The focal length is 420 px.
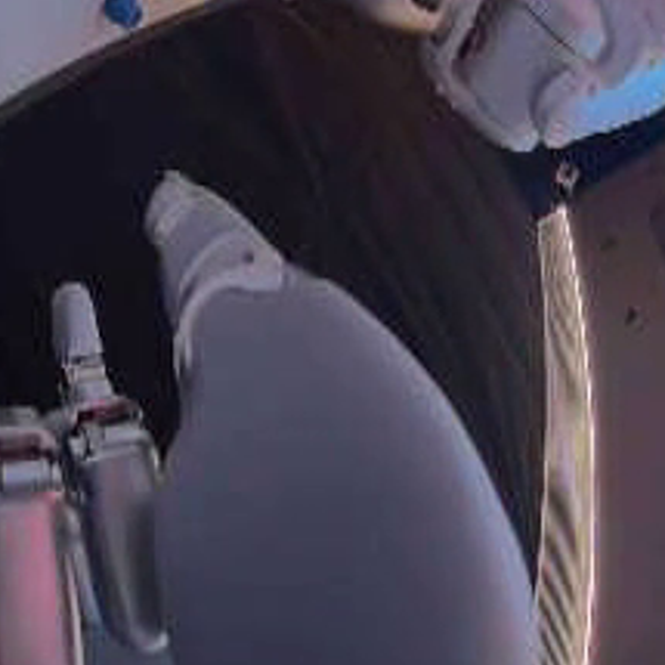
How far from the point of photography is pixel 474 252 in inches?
56.83

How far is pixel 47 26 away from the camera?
17.4 centimetres

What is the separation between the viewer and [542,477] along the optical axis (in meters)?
1.39

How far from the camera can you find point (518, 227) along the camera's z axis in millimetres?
1995

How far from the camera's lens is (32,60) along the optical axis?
0.596 ft

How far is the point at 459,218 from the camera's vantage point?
4.738 feet
